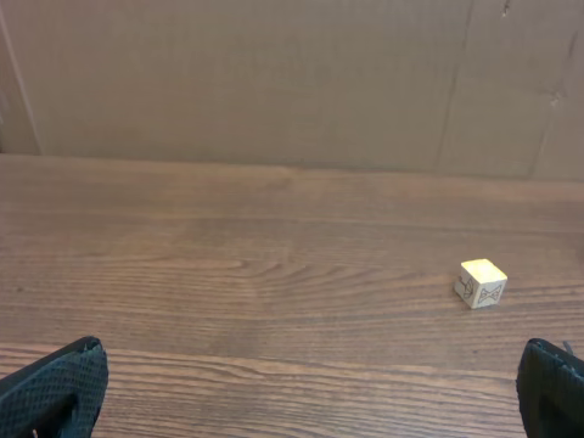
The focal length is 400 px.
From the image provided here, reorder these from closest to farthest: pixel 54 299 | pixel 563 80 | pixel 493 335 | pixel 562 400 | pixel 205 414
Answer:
1. pixel 562 400
2. pixel 205 414
3. pixel 493 335
4. pixel 54 299
5. pixel 563 80

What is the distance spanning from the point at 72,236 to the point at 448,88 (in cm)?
50.5

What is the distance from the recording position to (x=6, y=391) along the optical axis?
6.8 cm

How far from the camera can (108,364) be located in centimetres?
9.1

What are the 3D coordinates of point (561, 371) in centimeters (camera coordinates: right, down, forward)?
(5.2, 2.9, 7.3)

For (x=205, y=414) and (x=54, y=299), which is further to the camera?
(x=54, y=299)

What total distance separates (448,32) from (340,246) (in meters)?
0.318

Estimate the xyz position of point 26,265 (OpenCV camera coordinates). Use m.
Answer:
(-0.260, 0.046, 0.394)

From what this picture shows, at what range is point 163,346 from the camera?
1.002 ft

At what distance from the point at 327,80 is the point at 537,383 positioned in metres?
0.515

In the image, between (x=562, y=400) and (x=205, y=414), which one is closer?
(x=562, y=400)

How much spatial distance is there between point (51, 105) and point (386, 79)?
1.603 feet

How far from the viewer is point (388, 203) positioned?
0.501 m

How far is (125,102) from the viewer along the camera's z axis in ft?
1.912

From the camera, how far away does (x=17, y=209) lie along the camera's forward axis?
490mm

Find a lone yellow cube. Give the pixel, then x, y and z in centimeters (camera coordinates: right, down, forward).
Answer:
[482,282], at (16.0, 5.4, 32.5)

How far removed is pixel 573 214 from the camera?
47.6cm

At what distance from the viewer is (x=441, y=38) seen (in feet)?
1.651
